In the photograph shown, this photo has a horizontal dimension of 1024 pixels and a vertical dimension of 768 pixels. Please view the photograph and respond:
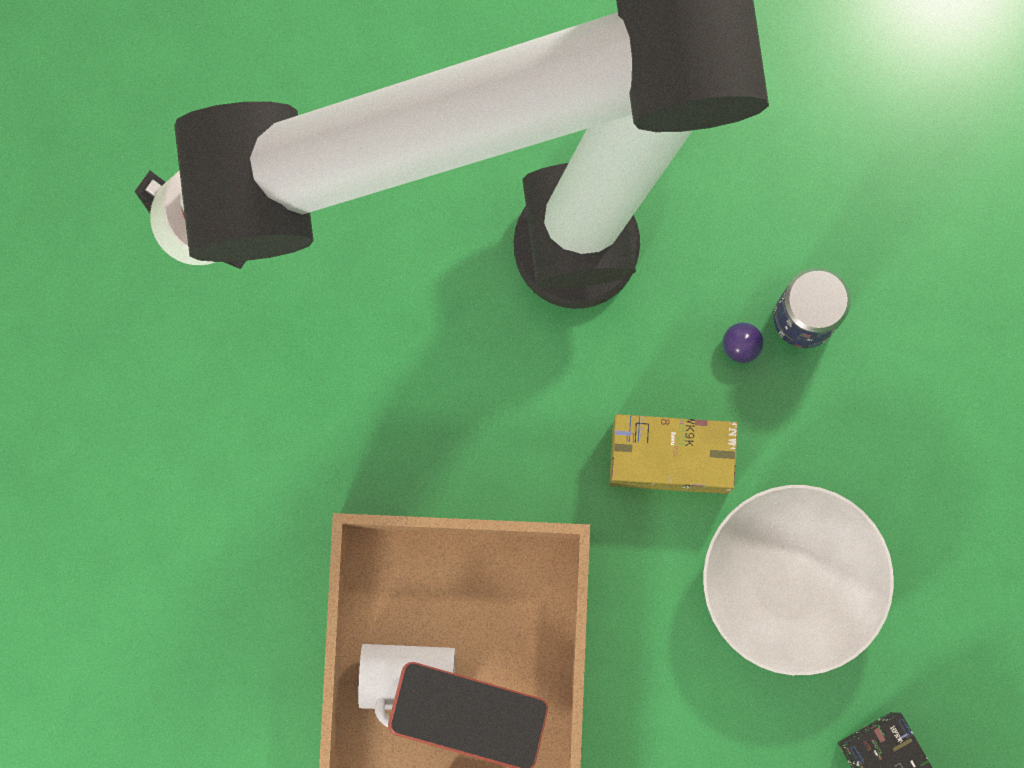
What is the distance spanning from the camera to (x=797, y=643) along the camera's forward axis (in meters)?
2.54

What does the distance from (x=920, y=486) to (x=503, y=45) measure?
2.103 feet

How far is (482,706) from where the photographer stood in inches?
97.41

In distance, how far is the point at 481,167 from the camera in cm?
261.5

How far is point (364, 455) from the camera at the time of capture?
8.454 feet

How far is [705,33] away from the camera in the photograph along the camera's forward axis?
1.77 m

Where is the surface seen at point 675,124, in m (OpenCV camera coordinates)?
(0.122, -0.193, 1.839)

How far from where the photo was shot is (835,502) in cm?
251.7

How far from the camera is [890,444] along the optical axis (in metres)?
2.58

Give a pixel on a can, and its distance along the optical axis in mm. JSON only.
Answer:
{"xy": [812, 307], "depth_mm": 2472}

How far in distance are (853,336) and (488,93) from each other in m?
0.84

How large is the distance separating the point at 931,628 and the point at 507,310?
550 millimetres

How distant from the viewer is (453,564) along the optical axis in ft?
8.40

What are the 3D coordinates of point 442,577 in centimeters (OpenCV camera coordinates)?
(-7.2, 20.0, 255.8)

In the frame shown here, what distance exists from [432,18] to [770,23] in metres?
0.36

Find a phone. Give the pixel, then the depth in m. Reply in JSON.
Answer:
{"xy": [468, 716], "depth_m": 2.468}
